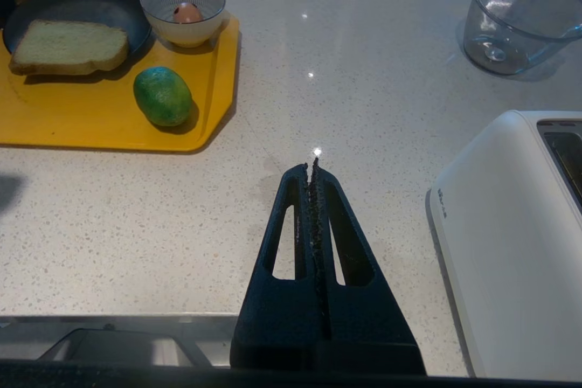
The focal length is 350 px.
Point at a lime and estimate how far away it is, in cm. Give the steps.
Position in the image: (161, 89)
Edges: (149, 68), (177, 124)
Span in pixels = sqrt((177 - 149)**2 + (124 - 68)**2) = 63 px
Actual span ~ 7.0 cm
Depth = focal length * actual span / span in pixels = 350 * 7.0 / 63 = 38.9 cm
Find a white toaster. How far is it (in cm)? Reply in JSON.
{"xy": [522, 202], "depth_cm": 25.3}
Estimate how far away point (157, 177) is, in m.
0.395
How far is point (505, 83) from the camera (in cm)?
49.6
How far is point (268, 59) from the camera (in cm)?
49.8
